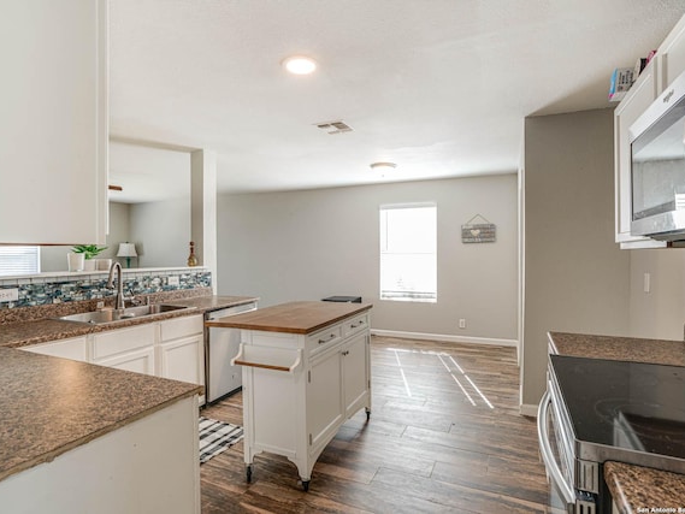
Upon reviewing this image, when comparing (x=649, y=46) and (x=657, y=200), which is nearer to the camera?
(x=657, y=200)

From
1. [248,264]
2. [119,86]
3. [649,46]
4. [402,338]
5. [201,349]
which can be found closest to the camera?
[649,46]

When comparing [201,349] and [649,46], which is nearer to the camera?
[649,46]

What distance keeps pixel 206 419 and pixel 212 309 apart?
85 centimetres

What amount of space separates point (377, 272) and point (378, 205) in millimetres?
1047

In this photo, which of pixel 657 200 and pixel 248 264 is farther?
pixel 248 264

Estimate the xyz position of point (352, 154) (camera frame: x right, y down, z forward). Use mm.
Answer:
(110, -1107, 3930)

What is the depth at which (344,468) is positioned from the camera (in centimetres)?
220

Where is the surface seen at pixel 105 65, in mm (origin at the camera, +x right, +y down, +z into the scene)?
(-615, -498, 968)

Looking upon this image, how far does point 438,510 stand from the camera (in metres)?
1.82

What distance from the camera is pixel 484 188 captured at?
4.96 metres

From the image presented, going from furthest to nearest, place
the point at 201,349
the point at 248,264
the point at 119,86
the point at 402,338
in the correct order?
the point at 248,264
the point at 402,338
the point at 201,349
the point at 119,86

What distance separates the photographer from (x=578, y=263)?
2.68 meters

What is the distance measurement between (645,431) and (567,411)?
6.9 inches

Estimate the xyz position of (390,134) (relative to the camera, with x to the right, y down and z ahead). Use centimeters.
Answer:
(43, -110, 323)

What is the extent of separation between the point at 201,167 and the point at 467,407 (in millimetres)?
3407

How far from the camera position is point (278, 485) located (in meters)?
2.07

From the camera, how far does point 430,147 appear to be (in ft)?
11.9

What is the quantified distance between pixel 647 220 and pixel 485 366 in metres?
3.24

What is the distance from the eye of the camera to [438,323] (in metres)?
5.23

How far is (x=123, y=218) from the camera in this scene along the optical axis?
299 inches

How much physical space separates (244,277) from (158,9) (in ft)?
17.9

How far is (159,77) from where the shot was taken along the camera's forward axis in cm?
222
